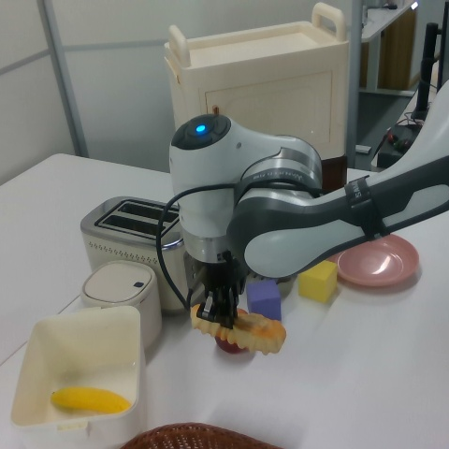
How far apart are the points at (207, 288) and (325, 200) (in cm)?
27.2
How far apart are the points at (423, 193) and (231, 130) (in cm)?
21.4
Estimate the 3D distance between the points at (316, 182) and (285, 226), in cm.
9.3
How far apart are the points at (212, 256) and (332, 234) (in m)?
0.197
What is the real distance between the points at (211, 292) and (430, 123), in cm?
37.0
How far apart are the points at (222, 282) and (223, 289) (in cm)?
3.4
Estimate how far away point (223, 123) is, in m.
0.635
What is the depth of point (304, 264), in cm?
59.2
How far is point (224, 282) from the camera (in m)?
0.765
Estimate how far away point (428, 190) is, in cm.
53.6
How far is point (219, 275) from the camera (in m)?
0.755
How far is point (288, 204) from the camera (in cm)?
57.8
